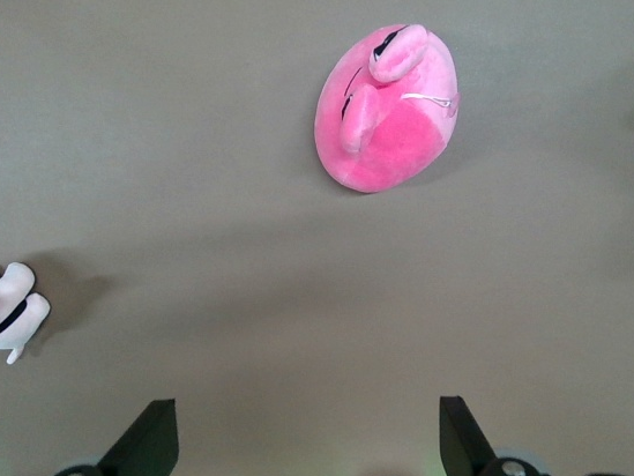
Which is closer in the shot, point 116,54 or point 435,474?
point 116,54

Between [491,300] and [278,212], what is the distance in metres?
0.324

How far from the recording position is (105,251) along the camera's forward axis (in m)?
0.662

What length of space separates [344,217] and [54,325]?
47.5cm

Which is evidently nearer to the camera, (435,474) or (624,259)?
(624,259)

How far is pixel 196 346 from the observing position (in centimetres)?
68.0

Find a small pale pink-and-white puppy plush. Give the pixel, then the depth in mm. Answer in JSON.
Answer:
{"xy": [2, 305], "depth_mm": 612}

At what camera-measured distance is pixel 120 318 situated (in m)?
0.683

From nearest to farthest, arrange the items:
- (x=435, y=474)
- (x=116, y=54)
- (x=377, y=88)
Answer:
(x=377, y=88) < (x=116, y=54) < (x=435, y=474)

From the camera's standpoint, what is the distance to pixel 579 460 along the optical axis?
0.656 m

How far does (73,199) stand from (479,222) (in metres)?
0.571

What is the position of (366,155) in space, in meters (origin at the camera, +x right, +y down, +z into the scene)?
(0.053, -0.087, 0.472)

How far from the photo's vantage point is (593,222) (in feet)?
1.904

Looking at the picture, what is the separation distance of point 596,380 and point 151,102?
74.1 centimetres

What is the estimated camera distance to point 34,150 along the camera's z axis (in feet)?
2.101

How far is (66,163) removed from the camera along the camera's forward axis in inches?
25.17

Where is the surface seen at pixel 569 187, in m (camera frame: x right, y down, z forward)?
(0.336, -0.067, 0.574)

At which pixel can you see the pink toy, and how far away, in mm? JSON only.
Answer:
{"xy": [387, 113], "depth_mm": 440}

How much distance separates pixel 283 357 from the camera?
671 millimetres
